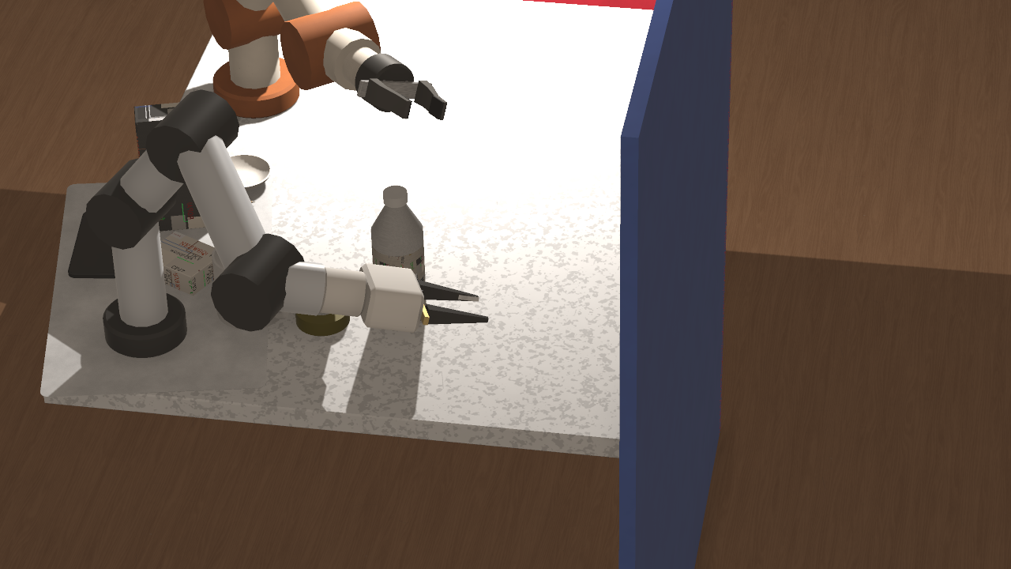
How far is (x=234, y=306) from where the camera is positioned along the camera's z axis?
339.3 cm

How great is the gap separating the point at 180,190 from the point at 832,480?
4.310ft

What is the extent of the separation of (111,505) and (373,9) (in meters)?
0.92

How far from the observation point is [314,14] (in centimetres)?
382.0

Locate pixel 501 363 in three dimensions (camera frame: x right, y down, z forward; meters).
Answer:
(-0.004, 0.097, 3.700)

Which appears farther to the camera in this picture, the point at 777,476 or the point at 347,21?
the point at 777,476

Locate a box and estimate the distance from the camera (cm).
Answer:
(186, 263), 383.0 cm

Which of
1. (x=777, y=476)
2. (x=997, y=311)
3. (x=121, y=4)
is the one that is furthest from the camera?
(x=121, y=4)

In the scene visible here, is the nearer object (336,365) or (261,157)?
(336,365)

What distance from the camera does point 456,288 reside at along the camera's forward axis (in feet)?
12.55

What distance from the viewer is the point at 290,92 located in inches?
163.78

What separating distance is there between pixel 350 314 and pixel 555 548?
1.25 m

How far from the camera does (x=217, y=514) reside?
4.68 metres

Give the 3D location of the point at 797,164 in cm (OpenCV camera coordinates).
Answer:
(52.8, -21.7, 543.9)

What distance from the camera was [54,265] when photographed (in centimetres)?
523.2

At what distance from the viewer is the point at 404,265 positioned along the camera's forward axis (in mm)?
3709

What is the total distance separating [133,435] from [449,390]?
1306mm

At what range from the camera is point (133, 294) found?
12.092ft
